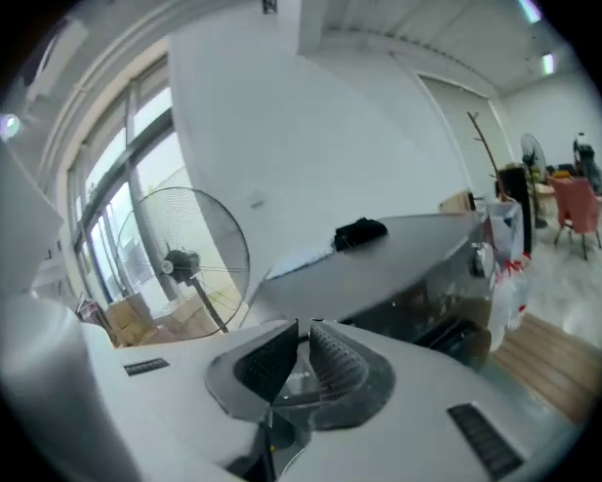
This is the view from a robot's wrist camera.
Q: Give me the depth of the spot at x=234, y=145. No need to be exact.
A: 85cm
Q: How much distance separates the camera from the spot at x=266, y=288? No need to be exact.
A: 42cm
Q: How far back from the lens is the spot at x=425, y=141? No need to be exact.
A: 92cm
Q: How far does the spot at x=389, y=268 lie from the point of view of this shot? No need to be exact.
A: 23cm
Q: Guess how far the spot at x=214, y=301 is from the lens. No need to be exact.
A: 73cm
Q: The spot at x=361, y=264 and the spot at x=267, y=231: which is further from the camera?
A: the spot at x=267, y=231
